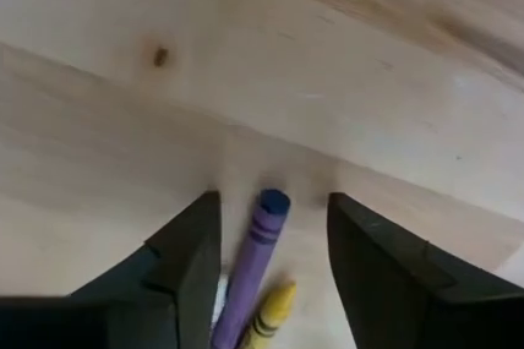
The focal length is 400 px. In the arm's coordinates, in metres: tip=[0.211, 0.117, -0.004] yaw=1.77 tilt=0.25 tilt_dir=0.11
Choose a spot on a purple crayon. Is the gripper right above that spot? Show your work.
Purple crayon: pixel (269, 212)
Where the gripper would land: (284, 214)
Offset right in the picture ~ -0.004 m
Offset up in the picture ~ 0.001 m
Picture right, in the arm's axes = (cos(yaw), sin(yaw)) = (cos(1.77), sin(1.77)) = (-0.198, 0.980)
Picture up, in the arm's axes = (-sin(yaw), cos(yaw)) = (-0.980, -0.198)
Move = offset right * picture right + offset up * picture up = -0.004 * (-0.198, 0.980) + 0.001 * (-0.980, -0.198) = (0.000, -0.004) m
Target = tip + move = (0.211, 0.117) + (0.000, -0.004) = (0.211, 0.113) m
Length of the move = sqrt(0.000**2 + (-0.004)**2) = 0.004 m
Lined up (within 0.02 m)? 0.004 < 0.02, so yes
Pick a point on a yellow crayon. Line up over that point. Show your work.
Yellow crayon: pixel (276, 309)
Where the gripper would land: (284, 214)
Offset right in the picture ~ -0.001 m
Offset up in the picture ~ -0.039 m
Picture right, in the arm's axes = (cos(yaw), sin(yaw)) = (cos(1.77), sin(1.77)) = (-0.198, 0.980)
Picture up, in the arm's axes = (-sin(yaw), cos(yaw)) = (-0.980, -0.198)
Move = offset right * picture right + offset up * picture up = -0.001 * (-0.198, 0.980) + (-0.039) * (-0.980, -0.198) = (0.038, 0.007) m
Target = tip + move = (0.211, 0.117) + (0.038, 0.007) = (0.249, 0.124) m
Length of the move = sqrt(0.038**2 + 0.007**2) = 0.039 m
Lined up to begin with (within 0.02 m)? 0.039 >= 0.02, so no
